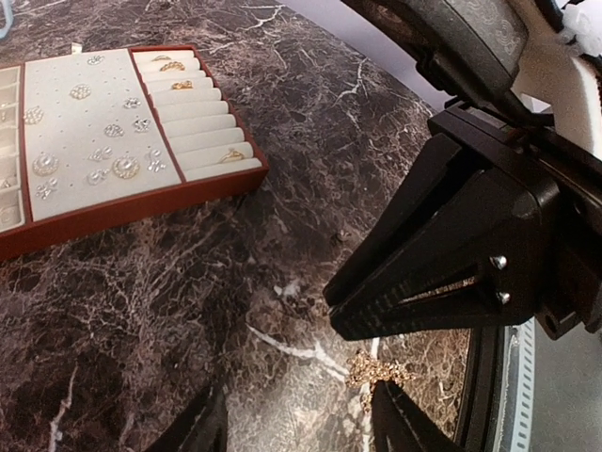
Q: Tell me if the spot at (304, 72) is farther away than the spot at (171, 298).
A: yes
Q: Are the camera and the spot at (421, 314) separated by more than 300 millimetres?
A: no
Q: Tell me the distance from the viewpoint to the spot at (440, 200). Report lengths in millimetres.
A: 108 millimetres
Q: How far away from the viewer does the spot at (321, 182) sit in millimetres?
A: 264 millimetres
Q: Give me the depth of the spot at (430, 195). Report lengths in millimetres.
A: 106 millimetres
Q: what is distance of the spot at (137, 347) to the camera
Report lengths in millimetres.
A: 143 millimetres
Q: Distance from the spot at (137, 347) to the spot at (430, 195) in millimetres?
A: 150 millimetres
